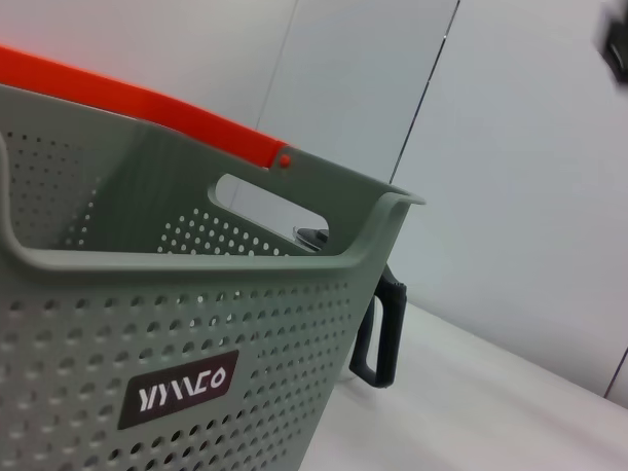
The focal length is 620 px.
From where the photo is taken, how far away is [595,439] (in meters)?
0.663

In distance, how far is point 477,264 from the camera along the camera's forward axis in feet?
3.060

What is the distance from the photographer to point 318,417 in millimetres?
375

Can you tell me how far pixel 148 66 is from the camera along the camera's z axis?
49.5cm

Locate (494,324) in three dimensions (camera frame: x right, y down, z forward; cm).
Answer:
(26.3, 13.0, 92.0)

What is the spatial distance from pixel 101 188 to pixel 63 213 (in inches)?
1.31

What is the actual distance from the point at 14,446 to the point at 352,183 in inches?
10.60

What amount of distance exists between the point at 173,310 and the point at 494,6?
83.8 cm

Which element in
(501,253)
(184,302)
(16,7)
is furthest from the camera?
(501,253)

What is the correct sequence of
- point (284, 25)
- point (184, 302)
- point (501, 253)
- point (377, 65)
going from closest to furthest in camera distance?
1. point (184, 302)
2. point (284, 25)
3. point (377, 65)
4. point (501, 253)

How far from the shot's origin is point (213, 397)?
0.263 meters

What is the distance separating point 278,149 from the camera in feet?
1.478

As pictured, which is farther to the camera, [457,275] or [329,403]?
[457,275]

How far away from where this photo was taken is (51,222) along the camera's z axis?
452 millimetres

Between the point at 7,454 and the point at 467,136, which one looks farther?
the point at 467,136

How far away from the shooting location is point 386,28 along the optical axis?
0.787 meters

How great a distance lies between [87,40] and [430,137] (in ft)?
2.030

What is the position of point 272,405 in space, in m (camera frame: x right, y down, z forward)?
(-0.020, 0.085, 0.311)

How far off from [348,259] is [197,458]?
0.375 feet

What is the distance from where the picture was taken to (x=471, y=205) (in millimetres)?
936

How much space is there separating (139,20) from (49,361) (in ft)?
1.155

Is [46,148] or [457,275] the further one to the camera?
[457,275]

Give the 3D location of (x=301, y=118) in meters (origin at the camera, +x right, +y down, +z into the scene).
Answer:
(-0.014, -0.131, 0.702)
